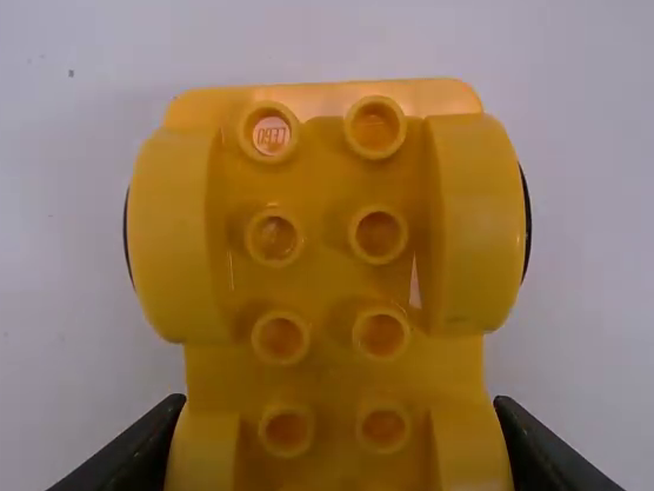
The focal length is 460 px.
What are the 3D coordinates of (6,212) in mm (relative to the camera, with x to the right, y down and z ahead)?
(-78, -8, 112)

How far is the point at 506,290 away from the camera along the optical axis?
0.067 metres

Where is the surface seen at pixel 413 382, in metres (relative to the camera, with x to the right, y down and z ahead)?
(0.015, 0.023, 0.077)

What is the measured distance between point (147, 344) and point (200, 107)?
0.212ft

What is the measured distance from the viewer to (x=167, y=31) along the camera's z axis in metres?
0.107

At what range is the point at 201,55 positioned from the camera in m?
0.108

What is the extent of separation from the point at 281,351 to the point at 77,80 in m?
0.083

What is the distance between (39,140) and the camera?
0.362 ft

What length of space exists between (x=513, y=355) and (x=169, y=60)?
109 millimetres

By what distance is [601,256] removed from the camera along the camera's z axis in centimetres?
10.9

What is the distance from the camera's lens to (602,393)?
11.2cm

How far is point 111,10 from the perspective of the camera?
107mm

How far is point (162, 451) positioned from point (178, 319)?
0.025 metres

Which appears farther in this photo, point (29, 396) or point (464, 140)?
point (29, 396)

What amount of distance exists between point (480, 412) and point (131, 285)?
0.277 feet

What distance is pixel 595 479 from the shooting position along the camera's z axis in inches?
2.34

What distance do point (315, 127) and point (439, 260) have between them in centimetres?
2.9

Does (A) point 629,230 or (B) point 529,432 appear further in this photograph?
(A) point 629,230

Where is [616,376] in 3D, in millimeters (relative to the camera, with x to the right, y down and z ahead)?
(72, 33, 112)

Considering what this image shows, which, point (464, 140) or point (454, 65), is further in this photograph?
point (454, 65)

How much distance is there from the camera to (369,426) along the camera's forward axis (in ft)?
0.252
